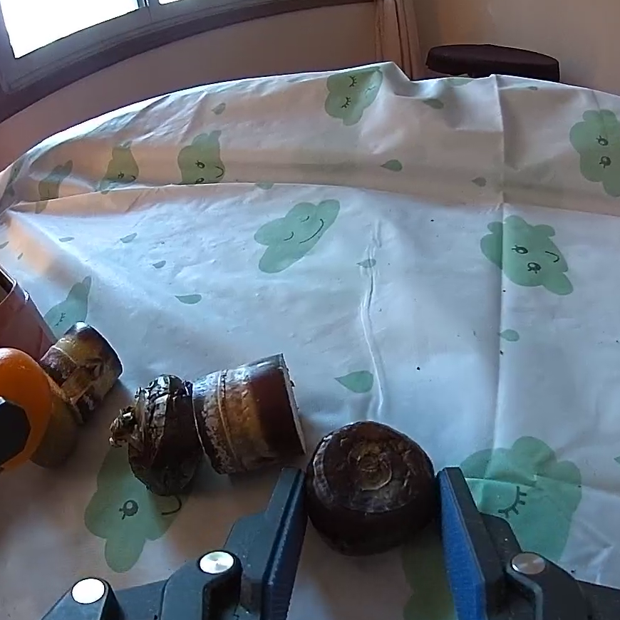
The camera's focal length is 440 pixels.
Can you tell whether the dark round fruit is broader than 2cm?
A. No
B. Yes

B. Yes

What's the depth to the dark round fruit?
A. 6.1cm
B. 3.5cm
C. 10.8cm

C. 10.8cm

Depth estimate for the tablecloth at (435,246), please.
A. 14.7cm
B. 10.3cm
C. 21.0cm

C. 21.0cm

